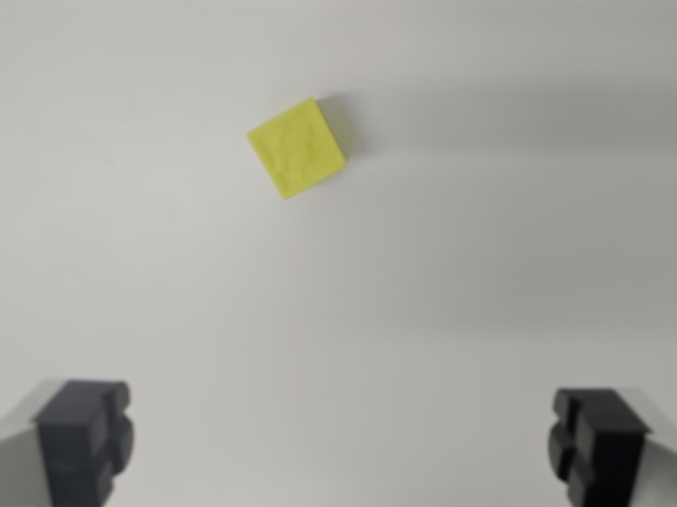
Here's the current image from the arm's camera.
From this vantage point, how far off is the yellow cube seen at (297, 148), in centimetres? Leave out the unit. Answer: 38.5
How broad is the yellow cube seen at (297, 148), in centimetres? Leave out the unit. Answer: 5.5
